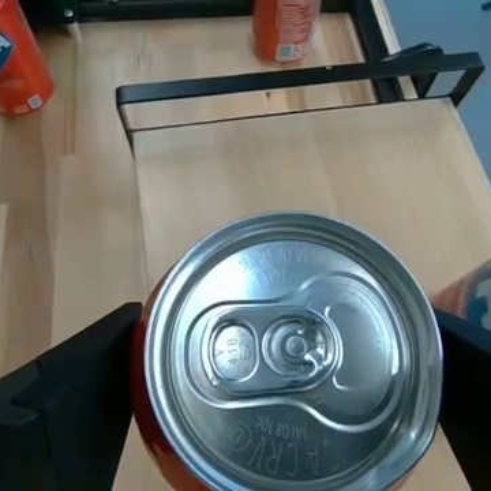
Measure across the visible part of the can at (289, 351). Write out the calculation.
Actual size ~ 5.7 cm
Endpoints: (134, 351), (441, 351)
Size in pixels = 441 - 134 = 307 px
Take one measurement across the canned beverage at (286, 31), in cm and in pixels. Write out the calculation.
Actual size ~ 6.1 cm
Endpoints: (253, 31), (313, 31)
Size in pixels = 313 - 253 = 60 px
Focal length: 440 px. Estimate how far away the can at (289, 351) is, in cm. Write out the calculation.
Depth = focal length * actual size / size in pixels = 440 * 5.7 / 307 = 8.2 cm
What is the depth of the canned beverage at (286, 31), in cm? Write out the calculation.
Depth = focal length * actual size / size in pixels = 440 * 6.1 / 60 = 44.7 cm
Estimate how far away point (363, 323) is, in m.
0.083
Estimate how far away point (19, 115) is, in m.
0.423
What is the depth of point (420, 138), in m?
0.260
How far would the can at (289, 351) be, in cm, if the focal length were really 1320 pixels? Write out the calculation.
Depth = focal length * actual size / size in pixels = 1320 * 5.7 / 307 = 24.5 cm
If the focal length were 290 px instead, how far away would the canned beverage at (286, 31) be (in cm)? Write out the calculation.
Depth = focal length * actual size / size in pixels = 290 * 6.1 / 60 = 29.5 cm
